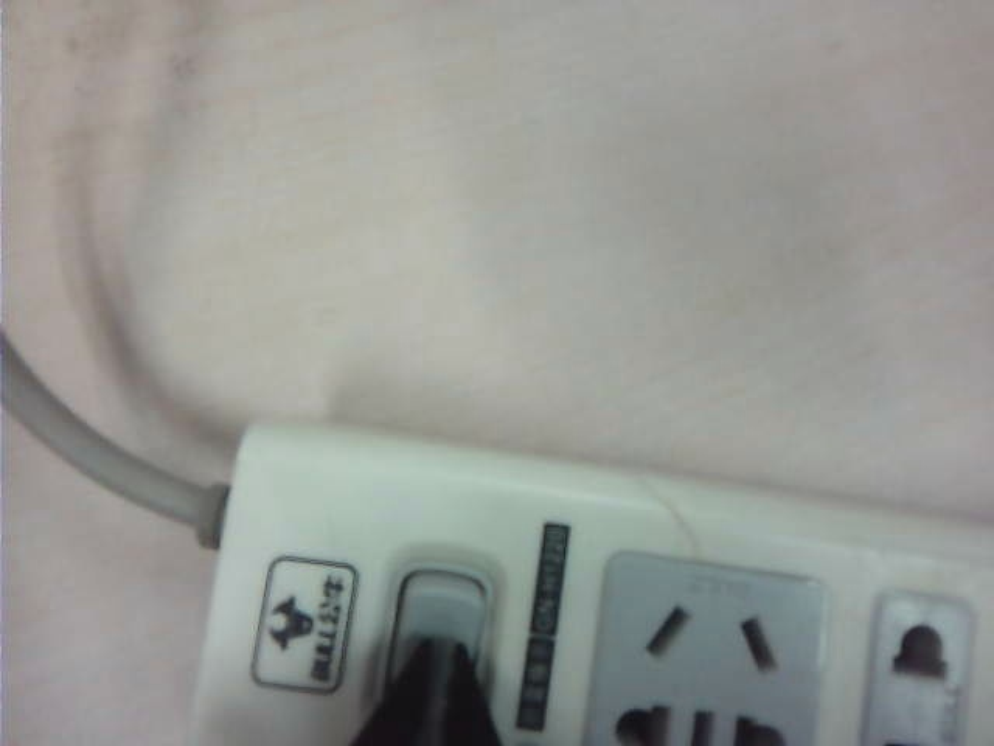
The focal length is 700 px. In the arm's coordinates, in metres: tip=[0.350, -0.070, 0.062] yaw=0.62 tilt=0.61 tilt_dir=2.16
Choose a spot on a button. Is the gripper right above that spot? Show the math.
Button: at (438, 623)
Spot straight below the gripper: (454, 601)
Error right in the image ~ 0.000 m
Error up in the image ~ 0.005 m (measured parallel to the ground, though from here the point appears below the landing spot)
Image right, in the arm's axes = (cos(yaw), sin(yaw)) = (cos(0.62), sin(0.62)) = (0.814, 0.581)
Image up, in the arm's axes = (-sin(yaw), cos(yaw)) = (-0.581, 0.814)
Move = error right * image right + error up * image up = 0.000 * (0.814, 0.581) + 0.005 * (-0.581, 0.814) = (-0.003, 0.004) m
Goal = tip + move = (0.350, -0.070) + (-0.003, 0.004) = (0.347, -0.066) m
Distance to move = sqrt((-0.003)**2 + 0.004**2) = 0.005 m
Lined up (within 0.02 m)? 0.005 < 0.02, so yes
